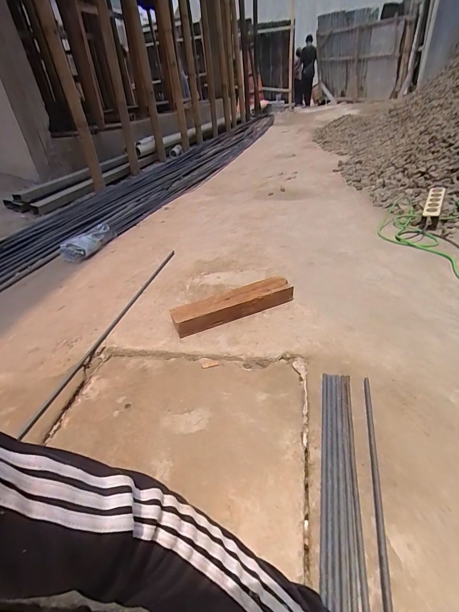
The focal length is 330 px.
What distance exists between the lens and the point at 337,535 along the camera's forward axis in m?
0.46

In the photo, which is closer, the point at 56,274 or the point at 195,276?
the point at 195,276

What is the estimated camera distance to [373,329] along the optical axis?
806 mm

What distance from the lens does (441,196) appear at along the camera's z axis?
1372mm

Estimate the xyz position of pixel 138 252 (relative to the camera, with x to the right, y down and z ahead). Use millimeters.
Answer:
(-388, -228, 1392)

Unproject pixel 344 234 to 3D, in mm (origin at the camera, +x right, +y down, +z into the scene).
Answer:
(470, -291, 1328)

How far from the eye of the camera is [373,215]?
149.6 centimetres

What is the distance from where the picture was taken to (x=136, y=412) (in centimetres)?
69.2

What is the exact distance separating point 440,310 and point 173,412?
727 mm

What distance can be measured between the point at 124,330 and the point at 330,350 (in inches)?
21.81

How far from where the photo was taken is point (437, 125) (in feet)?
6.49

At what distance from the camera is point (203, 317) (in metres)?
0.84

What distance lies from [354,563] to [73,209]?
227.1 cm

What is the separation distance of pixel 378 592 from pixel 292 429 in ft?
0.81

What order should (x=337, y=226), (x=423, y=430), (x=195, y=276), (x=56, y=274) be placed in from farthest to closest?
(x=337, y=226) > (x=56, y=274) > (x=195, y=276) > (x=423, y=430)

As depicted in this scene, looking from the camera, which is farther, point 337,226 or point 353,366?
point 337,226

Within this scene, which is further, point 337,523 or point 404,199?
point 404,199

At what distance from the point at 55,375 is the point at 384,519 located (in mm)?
743

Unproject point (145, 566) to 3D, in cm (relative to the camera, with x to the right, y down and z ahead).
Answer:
(-6.3, 19.5, 24.3)

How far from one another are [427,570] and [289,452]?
0.23 metres

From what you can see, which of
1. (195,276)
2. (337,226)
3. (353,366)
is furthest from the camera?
(337,226)

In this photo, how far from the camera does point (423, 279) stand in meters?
0.99

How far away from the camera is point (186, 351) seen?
82.8 centimetres
